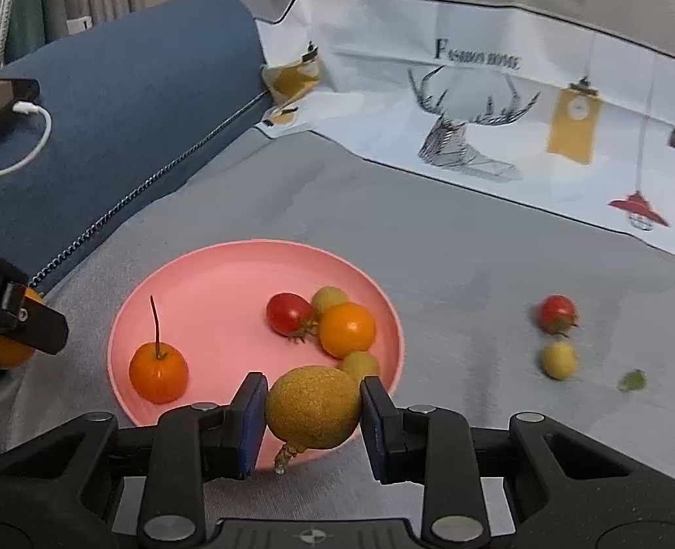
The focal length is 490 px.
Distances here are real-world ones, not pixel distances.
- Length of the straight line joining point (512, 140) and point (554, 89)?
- ~9.3 centimeters.
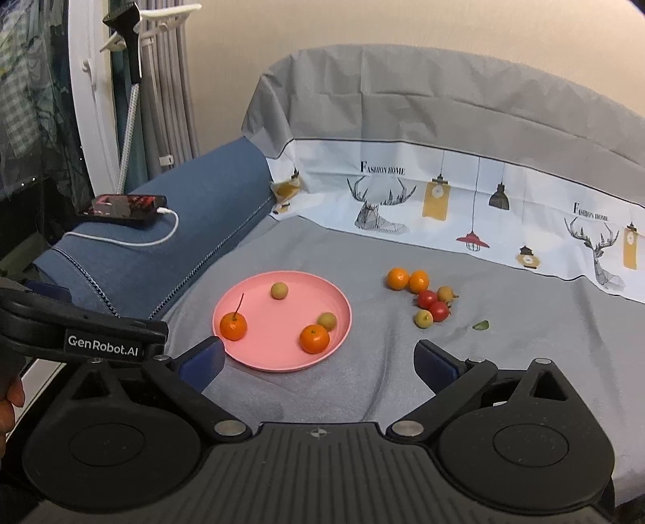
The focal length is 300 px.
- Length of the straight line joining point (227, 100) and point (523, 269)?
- ~106.8 centimeters.
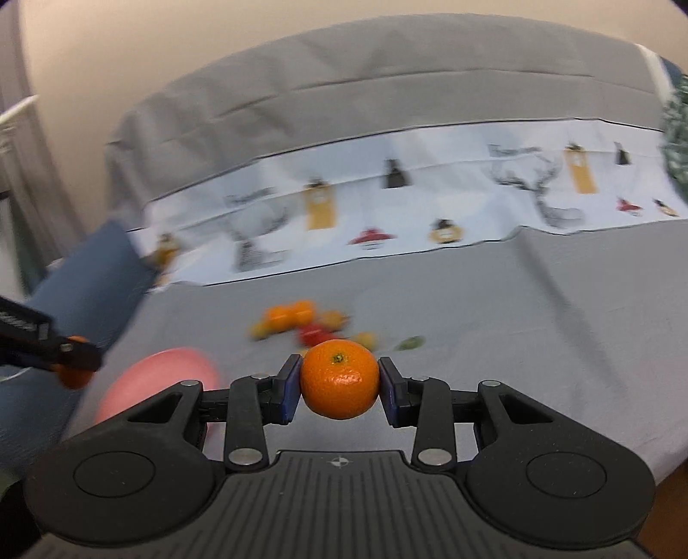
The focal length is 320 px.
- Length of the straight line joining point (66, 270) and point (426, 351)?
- ~65.2 centimeters.
